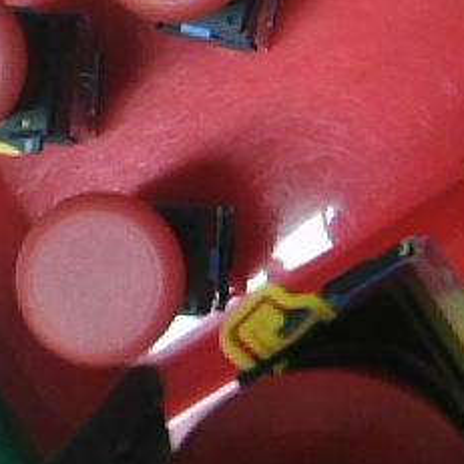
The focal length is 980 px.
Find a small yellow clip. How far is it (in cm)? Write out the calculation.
Position in the image: (274, 314)
Edges: (224, 348), (312, 293)
Apparent size = sqrt((312 - 224)^2 + (348 - 293)^2) = 104 px
Physical size ≈ 1.4 cm
Distance from the camera = focal length * physical size / apparent size = 980 * 1.4 / 104 = 13.2 cm
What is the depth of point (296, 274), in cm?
29.0
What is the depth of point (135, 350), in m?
0.220
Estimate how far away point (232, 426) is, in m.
0.094
